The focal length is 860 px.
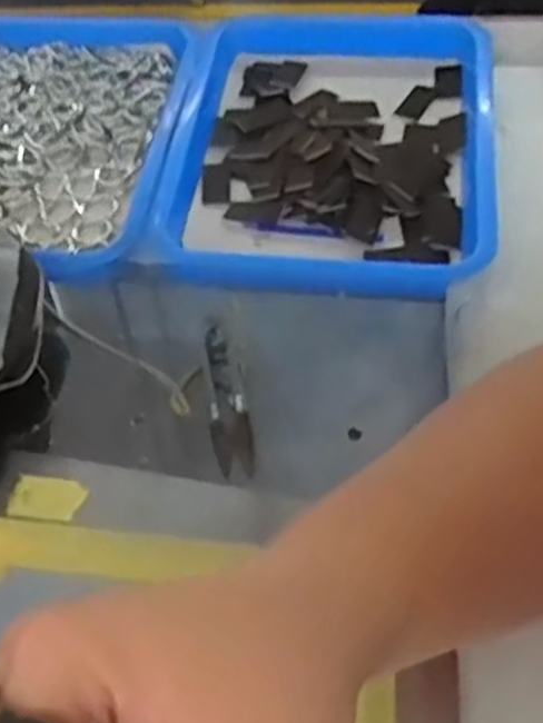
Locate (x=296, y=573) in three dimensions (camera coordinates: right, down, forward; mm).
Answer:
(7, 60, 242)

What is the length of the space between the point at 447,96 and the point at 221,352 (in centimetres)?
30.5

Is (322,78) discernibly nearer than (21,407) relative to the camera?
No

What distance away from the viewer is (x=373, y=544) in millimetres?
285

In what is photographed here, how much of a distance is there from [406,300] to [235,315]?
105mm

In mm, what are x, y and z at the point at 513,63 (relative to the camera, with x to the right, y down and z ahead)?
(184, -227, 679)

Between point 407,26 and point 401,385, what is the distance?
346 mm

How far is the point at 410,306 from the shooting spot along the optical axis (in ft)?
1.72

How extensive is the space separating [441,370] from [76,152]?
12.71 inches

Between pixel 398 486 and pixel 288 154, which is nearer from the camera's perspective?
pixel 398 486

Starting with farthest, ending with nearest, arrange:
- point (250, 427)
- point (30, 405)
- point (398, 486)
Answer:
point (30, 405), point (250, 427), point (398, 486)

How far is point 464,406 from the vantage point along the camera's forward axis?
0.36 m

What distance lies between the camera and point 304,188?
0.59m

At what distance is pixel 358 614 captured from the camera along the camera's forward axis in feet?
0.83

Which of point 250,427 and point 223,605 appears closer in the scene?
point 223,605

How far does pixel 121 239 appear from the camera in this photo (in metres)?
0.58

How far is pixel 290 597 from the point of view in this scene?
23.0cm

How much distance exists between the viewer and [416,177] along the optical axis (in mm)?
604

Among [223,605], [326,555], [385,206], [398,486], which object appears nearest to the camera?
[223,605]

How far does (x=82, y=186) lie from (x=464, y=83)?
29.8 cm

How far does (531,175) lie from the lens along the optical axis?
0.60 meters

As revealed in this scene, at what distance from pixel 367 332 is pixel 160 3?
6.505ft

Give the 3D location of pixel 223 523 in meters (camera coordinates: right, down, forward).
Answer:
(-0.025, 0.083, 0.437)
